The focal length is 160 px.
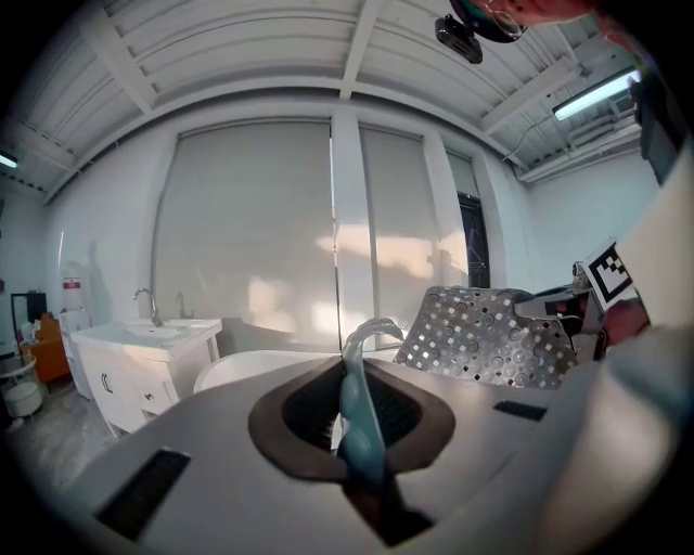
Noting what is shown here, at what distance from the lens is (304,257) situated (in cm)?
119.9

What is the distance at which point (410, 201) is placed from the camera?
140.0 cm

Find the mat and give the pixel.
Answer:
(488, 336)

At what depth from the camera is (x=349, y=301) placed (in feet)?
3.576

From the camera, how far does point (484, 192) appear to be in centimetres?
159.5

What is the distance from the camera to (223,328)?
1.046 metres

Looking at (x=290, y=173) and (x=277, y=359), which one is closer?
(x=277, y=359)

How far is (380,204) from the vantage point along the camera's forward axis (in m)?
1.330

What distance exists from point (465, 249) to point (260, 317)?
5.954 feet

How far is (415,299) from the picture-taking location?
1374 millimetres

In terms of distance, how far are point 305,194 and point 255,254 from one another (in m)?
0.608

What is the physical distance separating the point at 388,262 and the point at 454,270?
25.30 inches

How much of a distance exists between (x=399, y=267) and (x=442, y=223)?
652 millimetres

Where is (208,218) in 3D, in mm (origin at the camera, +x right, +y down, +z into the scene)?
(-1082, -476, 1036)

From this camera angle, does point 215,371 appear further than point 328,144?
No

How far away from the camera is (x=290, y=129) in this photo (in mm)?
1177

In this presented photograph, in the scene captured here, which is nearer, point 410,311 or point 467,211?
point 410,311

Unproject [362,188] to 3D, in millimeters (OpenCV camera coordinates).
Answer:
(130, -683, 1142)
